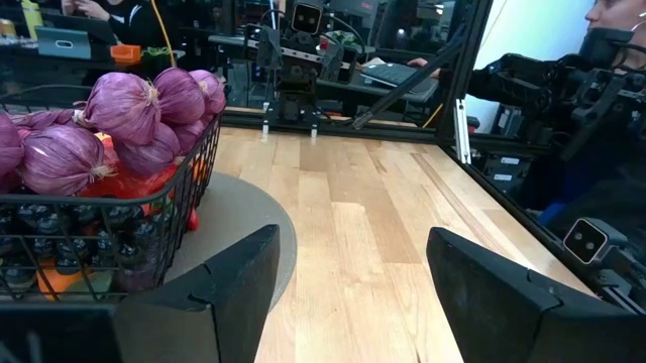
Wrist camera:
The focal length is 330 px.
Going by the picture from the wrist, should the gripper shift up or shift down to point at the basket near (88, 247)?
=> down
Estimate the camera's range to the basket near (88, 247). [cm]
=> approximately 24.8 cm
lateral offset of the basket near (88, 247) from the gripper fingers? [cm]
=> left by 19.2 cm
